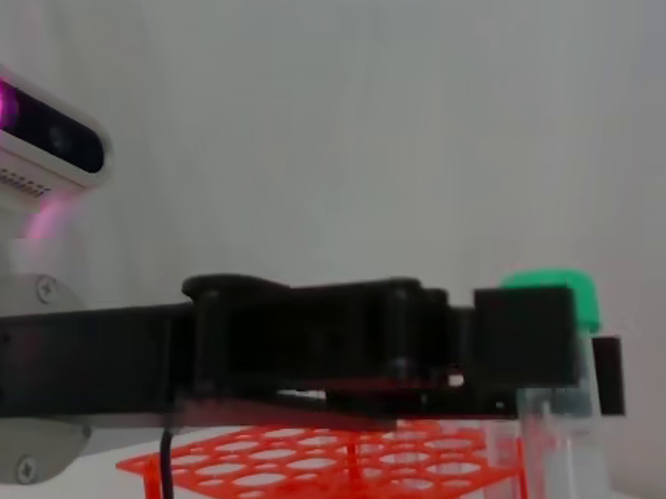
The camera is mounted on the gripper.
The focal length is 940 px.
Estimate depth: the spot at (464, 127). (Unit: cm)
approximately 69.5 centimetres
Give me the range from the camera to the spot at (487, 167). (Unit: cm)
approximately 68.5 centimetres
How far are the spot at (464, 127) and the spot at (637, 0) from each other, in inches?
approximately 6.3 inches
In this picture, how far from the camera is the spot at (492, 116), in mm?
approximately 676 millimetres
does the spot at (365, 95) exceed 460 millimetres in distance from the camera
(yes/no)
yes
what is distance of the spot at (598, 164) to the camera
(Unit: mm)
approximately 619 millimetres
